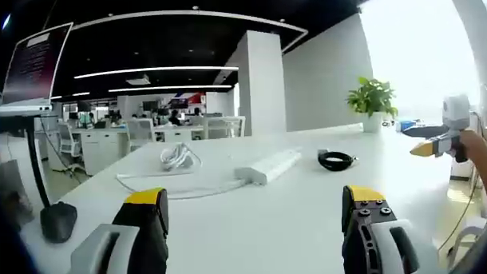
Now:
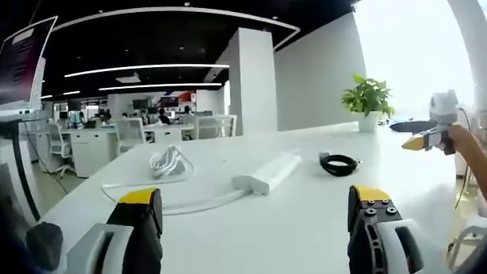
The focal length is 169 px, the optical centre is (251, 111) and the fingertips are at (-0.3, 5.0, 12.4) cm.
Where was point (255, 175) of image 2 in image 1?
[254, 167]
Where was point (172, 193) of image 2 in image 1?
[180, 182]
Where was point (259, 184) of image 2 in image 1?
[258, 175]
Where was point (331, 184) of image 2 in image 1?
[327, 178]
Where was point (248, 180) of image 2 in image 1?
[249, 172]
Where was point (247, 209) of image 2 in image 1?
[245, 195]
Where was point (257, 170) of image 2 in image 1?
[256, 162]
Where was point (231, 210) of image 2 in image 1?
[232, 197]
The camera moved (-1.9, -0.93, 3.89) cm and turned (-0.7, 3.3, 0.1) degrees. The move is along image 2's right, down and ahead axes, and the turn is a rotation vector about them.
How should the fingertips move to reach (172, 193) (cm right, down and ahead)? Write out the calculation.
Same point in image 1: (180, 182)
Lens distortion: too large to triangulate
Estimated depth ≈ 28.1 cm
Right of the camera ≈ -15.6 cm
Down from the camera ≈ 16.3 cm
From the fingertips = (right, down, depth) − fingertips = (-15.6, 16.3, 28.1) − (-0.3, 5.0, 12.4) = (-15.3, 11.3, 15.7) cm
Would closing now pinch that exact spot? no
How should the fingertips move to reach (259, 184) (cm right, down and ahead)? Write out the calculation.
Same point in image 1: (258, 175)
Lens distortion: too large to triangulate
Estimated depth ≈ 29.8 cm
Right of the camera ≈ 1.6 cm
Down from the camera ≈ 13.7 cm
From the fingertips = (right, down, depth) − fingertips = (1.6, 13.7, 29.8) − (-0.3, 5.0, 12.4) = (1.9, 8.7, 17.4) cm
Would closing now pinch that exact spot? no
